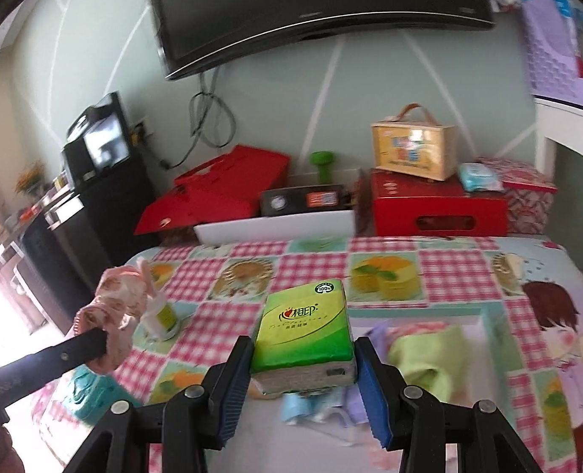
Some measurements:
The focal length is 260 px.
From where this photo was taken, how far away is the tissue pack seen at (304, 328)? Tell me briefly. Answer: The distance between the lens and the tissue pack seen at (304, 328) is 0.115 metres.
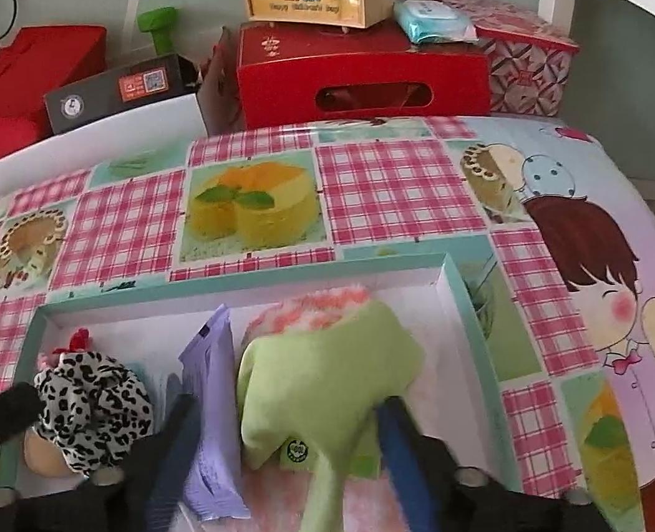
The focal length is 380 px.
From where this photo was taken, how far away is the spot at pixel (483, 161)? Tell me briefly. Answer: The distance between the lens and the spot at pixel (483, 161) is 0.340 metres.
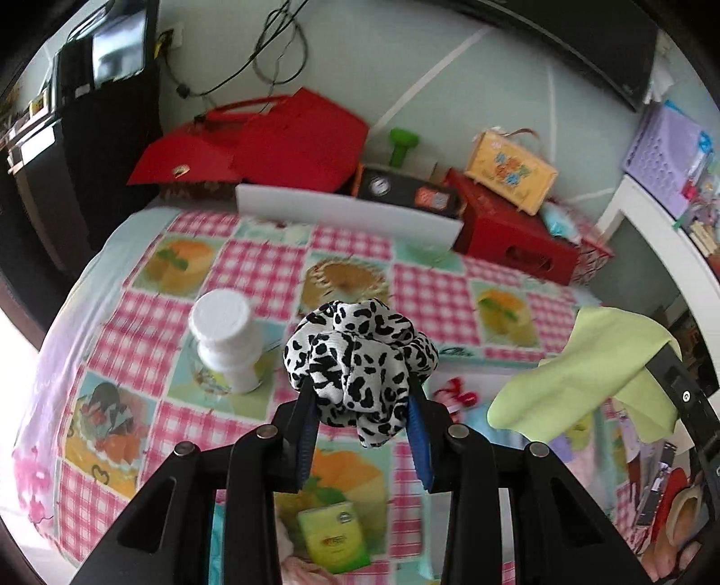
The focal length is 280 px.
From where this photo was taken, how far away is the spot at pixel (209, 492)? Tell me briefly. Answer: The distance between the lens and the spot at pixel (209, 492) is 0.061 metres.
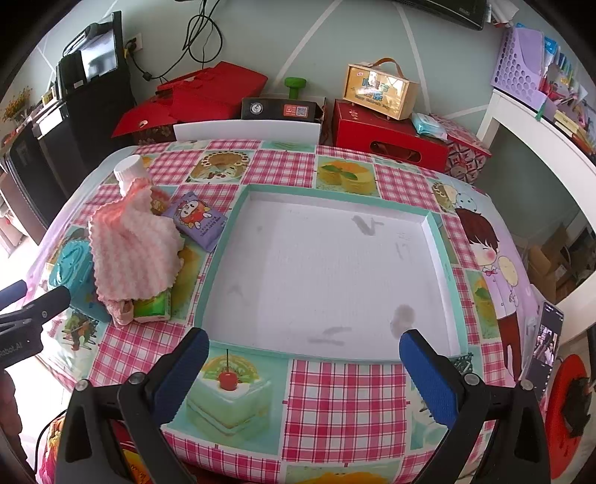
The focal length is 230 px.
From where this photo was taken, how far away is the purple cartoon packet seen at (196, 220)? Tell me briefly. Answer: The distance between the lens and the purple cartoon packet seen at (196, 220) is 0.293 metres.
